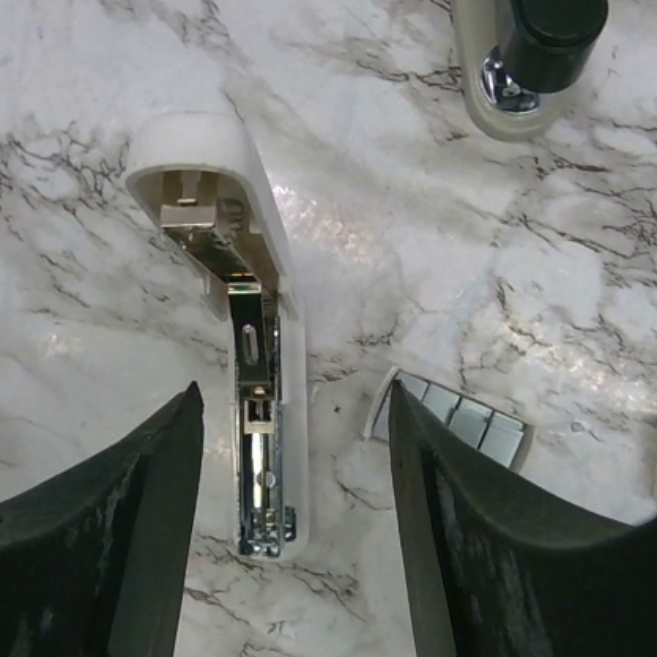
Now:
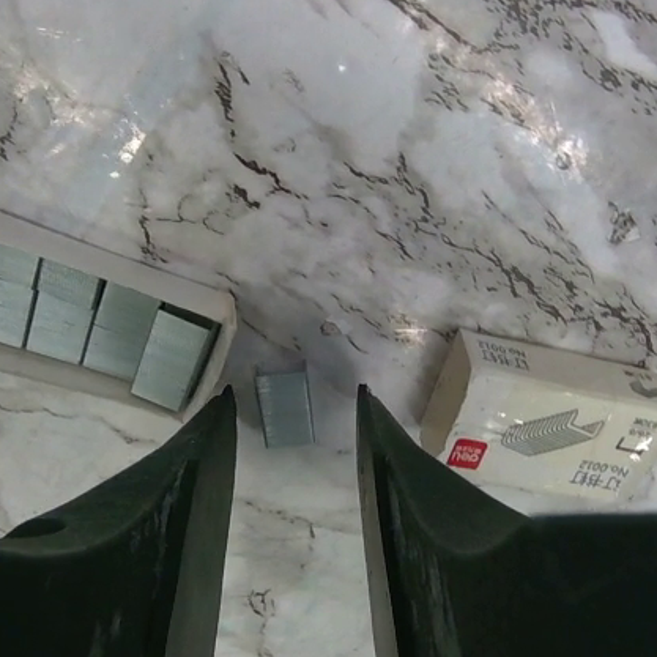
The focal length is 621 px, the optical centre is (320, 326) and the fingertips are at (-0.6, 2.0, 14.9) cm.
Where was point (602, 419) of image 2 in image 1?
out of view
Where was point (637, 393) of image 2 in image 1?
out of view
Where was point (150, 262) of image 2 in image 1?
[466, 394]
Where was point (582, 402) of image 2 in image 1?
out of view
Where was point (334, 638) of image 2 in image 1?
out of view
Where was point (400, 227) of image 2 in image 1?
[608, 356]
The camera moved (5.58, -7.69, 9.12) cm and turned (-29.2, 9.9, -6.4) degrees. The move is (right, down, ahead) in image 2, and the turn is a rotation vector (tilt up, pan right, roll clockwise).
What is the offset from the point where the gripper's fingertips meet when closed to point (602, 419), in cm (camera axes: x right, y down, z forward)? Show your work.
Match in image 1: out of view, so can't triangulate
Estimated depth ~ 14.5 cm
Right of the camera = (x - centre x) * depth / focal length = (602 - 320) * 14.5 / 621 = 6.6 cm
Down from the camera = (y - centre y) * depth / focal length = (419 - 326) * 14.5 / 621 = 2.2 cm
From the fingertips = (right, down, depth) - fingertips = (6.6, 2.2, 14.5) - (-0.6, 2.0, 14.9) = (7.2, 0.2, -0.4) cm
Between the fingers? no
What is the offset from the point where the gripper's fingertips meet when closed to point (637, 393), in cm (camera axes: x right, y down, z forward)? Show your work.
Match in image 1: out of view, so can't triangulate
Estimated depth ~ 14.6 cm
Right of the camera = (x - centre x) * depth / focal length = (637 - 320) * 14.6 / 621 = 7.5 cm
Down from the camera = (y - centre y) * depth / focal length = (393 - 326) * 14.6 / 621 = 1.6 cm
From the fingertips = (right, down, depth) - fingertips = (7.5, 1.6, 14.6) - (-0.6, 2.0, 14.9) = (8.1, -0.4, -0.3) cm
Between the fingers? no
